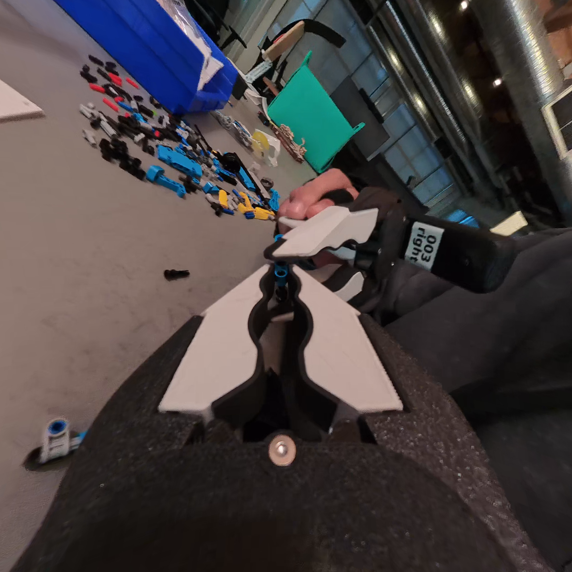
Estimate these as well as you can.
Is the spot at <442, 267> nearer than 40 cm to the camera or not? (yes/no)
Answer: Yes.
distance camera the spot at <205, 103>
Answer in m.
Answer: Estimated at 0.442 m.
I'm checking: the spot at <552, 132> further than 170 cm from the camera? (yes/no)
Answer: Yes.
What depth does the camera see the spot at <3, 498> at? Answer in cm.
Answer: 9.6 cm from the camera.
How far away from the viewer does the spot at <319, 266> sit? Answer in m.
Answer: About 0.244 m.
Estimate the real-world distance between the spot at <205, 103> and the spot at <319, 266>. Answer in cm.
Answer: roughly 40.0 cm
